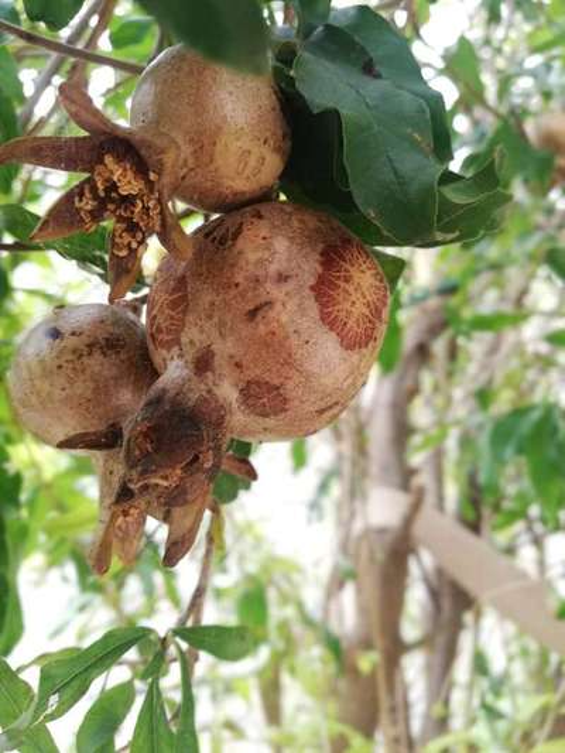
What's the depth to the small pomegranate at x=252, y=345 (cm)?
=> 35.1 centimeters
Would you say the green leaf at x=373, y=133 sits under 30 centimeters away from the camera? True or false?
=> False
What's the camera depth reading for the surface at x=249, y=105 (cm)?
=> 36.1 centimeters
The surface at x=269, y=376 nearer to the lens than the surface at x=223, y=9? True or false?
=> False
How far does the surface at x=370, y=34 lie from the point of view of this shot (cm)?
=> 39.0 centimeters
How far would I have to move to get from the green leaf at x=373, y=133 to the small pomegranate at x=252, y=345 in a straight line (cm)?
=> 5.7 centimeters
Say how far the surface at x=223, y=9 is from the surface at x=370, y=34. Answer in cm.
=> 14.5 centimeters
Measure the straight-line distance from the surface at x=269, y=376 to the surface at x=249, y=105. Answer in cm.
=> 6.5 centimeters
